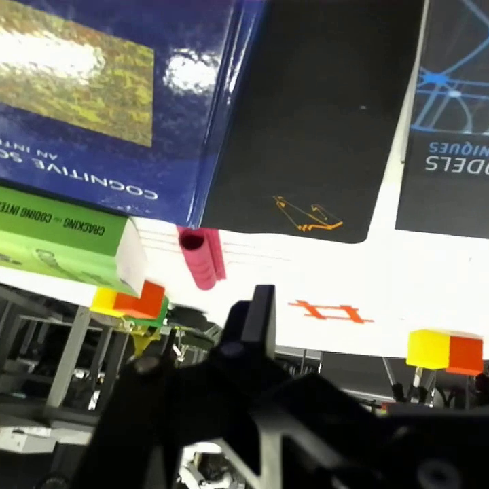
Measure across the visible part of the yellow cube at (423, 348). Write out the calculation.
Real size ≈ 6.3 cm
Opposite edges: (407, 347), (449, 351)
Size in the image = √((449 - 407)² + (351 - 347)²) = 42 px
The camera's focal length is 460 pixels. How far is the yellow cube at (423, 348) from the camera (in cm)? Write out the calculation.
Depth = focal length · real size / size in the image = 460 · 6.3 / 42 = 69.0 cm
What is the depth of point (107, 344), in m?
3.90
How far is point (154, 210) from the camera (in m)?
0.34
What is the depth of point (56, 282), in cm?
83.8
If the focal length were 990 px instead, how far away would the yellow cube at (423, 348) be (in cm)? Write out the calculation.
Depth = focal length · real size / size in the image = 990 · 6.3 / 42 = 148.5 cm
